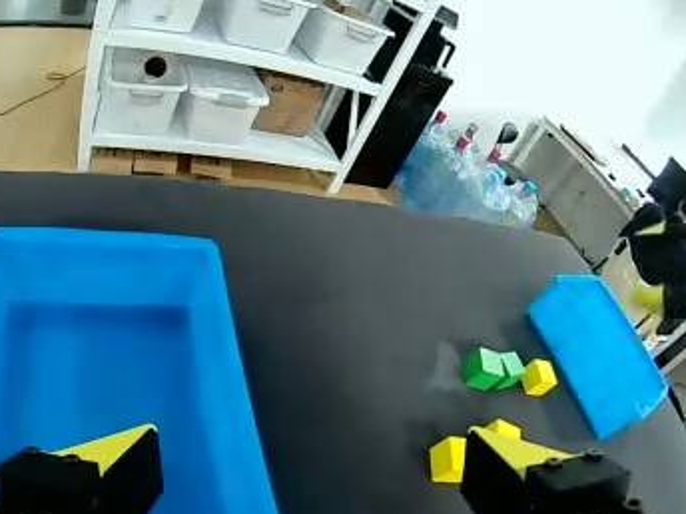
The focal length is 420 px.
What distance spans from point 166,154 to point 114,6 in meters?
0.656

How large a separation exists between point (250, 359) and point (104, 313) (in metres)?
0.119

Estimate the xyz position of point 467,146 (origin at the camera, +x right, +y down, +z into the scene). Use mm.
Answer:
(623, -552, 1981)

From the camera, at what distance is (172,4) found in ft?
3.569

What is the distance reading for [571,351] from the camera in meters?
0.490

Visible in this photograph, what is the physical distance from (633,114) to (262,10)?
323.8 centimetres

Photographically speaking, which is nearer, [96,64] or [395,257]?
[395,257]

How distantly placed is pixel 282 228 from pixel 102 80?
124.8 cm

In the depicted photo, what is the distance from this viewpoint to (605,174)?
224.9 centimetres

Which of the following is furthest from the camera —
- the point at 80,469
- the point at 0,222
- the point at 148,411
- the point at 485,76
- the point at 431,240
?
the point at 485,76

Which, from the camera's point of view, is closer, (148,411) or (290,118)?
(148,411)

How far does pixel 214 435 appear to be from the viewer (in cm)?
24.1

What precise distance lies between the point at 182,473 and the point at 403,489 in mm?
170

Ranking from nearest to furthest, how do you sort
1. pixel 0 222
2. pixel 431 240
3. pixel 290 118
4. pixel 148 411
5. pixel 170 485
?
pixel 170 485, pixel 148 411, pixel 0 222, pixel 431 240, pixel 290 118

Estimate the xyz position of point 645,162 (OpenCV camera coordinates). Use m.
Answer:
(2.492, -0.805, 2.738)

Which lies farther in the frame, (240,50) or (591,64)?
(591,64)

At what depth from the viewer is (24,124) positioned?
4.337 ft

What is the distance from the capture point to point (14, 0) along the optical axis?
1764 mm

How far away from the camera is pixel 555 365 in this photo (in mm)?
506

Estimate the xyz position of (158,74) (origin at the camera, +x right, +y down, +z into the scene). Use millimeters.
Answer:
(-603, -622, 1216)

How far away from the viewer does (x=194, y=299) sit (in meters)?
0.300

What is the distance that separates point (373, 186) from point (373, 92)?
23.44 inches

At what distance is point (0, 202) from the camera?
0.292 m
